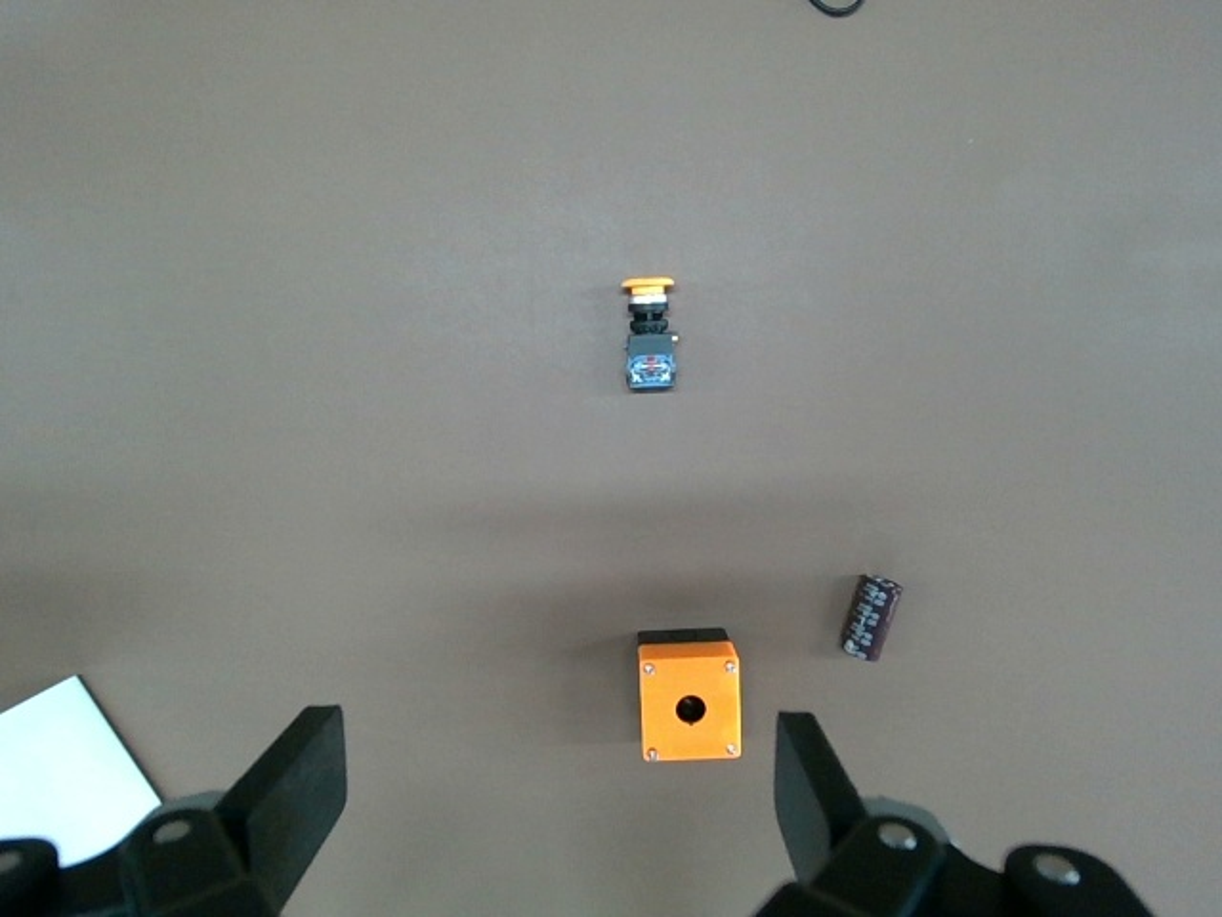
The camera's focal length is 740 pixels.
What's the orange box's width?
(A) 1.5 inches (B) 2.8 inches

B

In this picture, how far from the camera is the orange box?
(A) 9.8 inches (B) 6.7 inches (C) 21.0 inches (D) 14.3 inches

C

